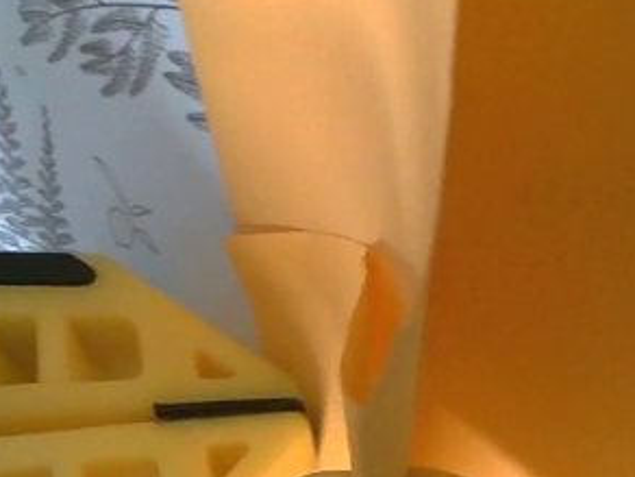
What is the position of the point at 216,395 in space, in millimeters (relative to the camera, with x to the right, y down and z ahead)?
(-14, 22, 120)

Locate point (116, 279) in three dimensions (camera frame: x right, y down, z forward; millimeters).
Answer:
(-30, 6, 128)

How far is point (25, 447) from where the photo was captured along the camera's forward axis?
0.354 ft

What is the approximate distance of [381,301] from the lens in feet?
0.360

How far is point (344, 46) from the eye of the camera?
10.3cm

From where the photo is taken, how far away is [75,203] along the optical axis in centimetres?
17.1

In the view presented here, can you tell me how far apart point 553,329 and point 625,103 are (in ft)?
0.086

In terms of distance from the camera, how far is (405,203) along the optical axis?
0.102 metres

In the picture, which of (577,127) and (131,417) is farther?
(131,417)

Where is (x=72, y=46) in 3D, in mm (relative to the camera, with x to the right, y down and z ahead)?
(-44, -35, 153)

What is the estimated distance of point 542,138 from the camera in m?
0.085

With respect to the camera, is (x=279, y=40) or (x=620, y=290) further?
(x=279, y=40)

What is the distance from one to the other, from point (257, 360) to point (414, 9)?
0.189 ft

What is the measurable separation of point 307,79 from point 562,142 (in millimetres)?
38

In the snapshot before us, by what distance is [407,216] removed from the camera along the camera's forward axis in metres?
0.102

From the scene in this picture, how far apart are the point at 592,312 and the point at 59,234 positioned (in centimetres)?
12.5

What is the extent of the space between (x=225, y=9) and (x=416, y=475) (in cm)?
6.7

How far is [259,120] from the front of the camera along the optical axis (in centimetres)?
11.9

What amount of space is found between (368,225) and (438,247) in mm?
13

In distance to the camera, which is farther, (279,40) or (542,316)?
(279,40)

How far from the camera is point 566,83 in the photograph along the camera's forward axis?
8.1 centimetres
